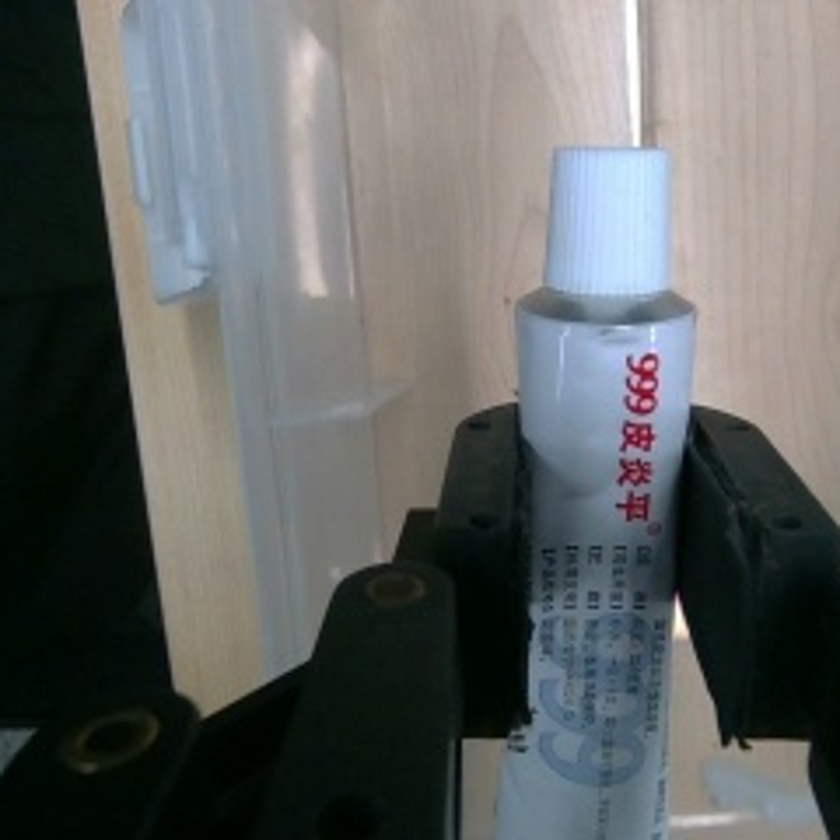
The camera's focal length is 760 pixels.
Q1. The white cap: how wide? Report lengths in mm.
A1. 14

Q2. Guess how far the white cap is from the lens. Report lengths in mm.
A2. 88

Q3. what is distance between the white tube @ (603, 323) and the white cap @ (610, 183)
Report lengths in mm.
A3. 16

